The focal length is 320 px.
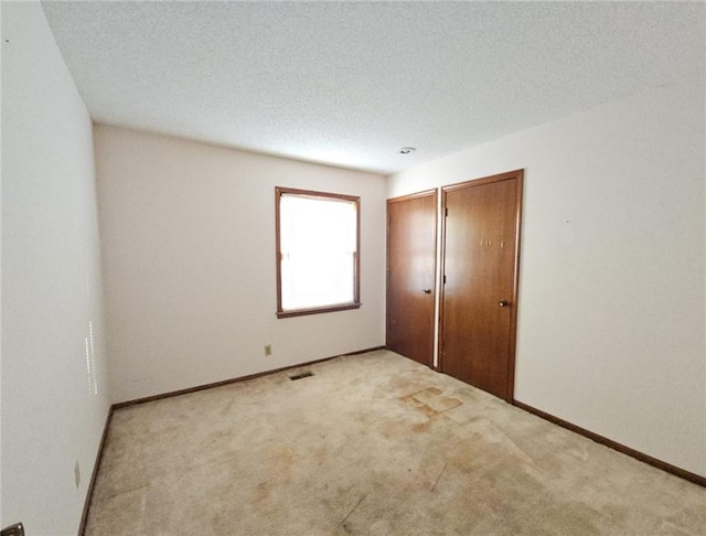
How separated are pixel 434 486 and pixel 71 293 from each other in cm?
236

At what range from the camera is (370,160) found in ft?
12.3

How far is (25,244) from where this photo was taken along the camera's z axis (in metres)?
1.15

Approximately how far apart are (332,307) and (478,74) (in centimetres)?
295

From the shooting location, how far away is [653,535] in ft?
5.24

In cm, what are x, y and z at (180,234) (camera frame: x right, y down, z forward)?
(-170, -33, 311)

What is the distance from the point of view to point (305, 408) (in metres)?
2.89

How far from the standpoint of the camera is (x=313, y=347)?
4004mm

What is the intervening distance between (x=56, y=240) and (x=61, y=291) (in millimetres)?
247

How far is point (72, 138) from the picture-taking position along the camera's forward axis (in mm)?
1934

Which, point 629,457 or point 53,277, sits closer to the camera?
point 53,277

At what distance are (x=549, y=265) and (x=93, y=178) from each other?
12.7ft

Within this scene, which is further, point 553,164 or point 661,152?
point 553,164

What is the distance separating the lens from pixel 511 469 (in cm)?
207

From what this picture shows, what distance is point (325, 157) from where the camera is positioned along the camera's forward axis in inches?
143

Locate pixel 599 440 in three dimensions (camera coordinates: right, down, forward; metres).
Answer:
(1.85, 1.30, 2.37)

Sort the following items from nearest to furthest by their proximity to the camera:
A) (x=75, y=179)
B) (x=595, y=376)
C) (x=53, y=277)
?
(x=53, y=277) → (x=75, y=179) → (x=595, y=376)

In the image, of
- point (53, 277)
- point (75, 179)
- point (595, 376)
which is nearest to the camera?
point (53, 277)

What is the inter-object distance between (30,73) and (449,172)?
3.31 m

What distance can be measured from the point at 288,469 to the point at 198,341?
5.71 feet

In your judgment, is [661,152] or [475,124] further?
[475,124]

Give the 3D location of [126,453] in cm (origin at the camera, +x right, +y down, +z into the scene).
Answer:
(-161, 132, 225)

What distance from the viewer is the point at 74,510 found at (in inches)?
59.9
